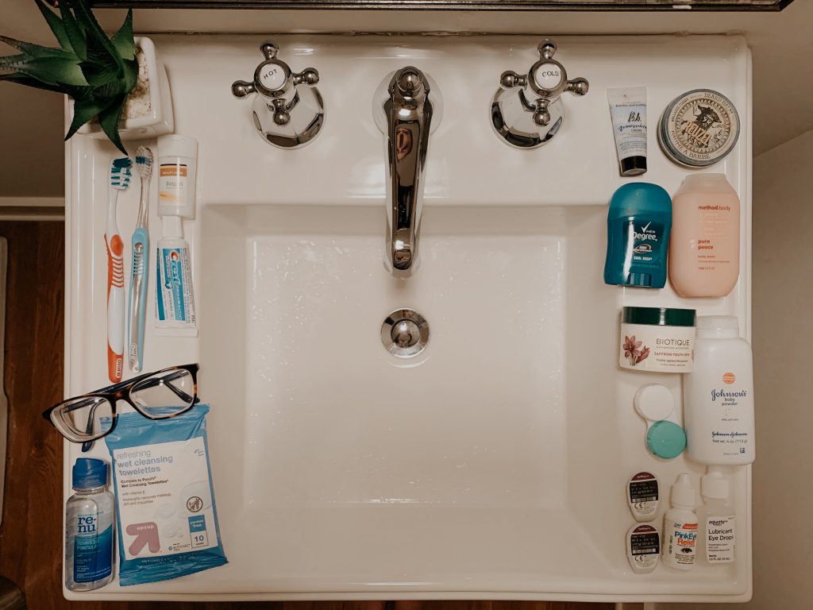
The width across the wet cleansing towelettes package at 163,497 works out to 0.08 metres.
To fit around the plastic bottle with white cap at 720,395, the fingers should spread 0.06 metres.
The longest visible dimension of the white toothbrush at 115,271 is 0.19 metres.
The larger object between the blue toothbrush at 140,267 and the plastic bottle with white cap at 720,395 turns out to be the blue toothbrush.
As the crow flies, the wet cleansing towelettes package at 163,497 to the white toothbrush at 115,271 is 0.20 metres.
